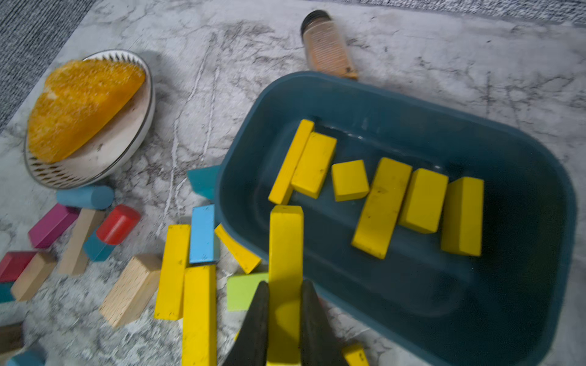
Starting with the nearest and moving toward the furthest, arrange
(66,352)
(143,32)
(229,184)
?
(229,184)
(66,352)
(143,32)

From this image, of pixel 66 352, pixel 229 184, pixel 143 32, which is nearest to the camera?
pixel 229 184

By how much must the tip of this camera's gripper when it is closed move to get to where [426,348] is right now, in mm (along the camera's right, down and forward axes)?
(90, 51, 36)

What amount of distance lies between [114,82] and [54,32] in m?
0.371

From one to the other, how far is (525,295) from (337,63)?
0.230m

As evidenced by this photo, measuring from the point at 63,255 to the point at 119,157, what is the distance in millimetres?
136

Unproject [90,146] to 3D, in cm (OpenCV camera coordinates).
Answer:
(-29.6, -4.4, 31.1)

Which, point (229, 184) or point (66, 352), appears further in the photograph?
point (66, 352)

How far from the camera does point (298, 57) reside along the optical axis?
0.295 m

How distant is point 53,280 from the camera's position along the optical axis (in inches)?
10.49

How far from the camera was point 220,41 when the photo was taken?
0.335 meters

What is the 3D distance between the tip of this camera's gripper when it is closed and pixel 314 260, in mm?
121

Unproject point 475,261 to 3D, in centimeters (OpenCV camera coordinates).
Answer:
(16.6, 6.8, 17.8)

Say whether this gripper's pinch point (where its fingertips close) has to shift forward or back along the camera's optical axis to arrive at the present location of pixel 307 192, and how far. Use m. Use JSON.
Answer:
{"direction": "forward", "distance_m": 0.116}

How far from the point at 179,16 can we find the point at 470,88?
0.464 meters

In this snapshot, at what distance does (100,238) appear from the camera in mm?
241

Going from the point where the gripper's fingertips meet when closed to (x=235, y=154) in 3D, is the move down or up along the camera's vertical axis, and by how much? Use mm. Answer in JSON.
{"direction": "up", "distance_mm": 72}

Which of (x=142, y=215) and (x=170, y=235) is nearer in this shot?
(x=170, y=235)

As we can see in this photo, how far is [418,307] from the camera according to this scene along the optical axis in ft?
0.605

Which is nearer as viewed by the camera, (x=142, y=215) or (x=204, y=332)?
(x=204, y=332)

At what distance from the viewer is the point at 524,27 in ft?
0.792

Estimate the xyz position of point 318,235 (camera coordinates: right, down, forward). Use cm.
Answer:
(3.5, 5.7, 21.7)

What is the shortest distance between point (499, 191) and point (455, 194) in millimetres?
32

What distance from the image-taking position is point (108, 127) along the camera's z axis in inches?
12.48

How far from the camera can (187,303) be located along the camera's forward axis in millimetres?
212

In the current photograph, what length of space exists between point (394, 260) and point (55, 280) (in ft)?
1.357

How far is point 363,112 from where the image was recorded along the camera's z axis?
206 mm
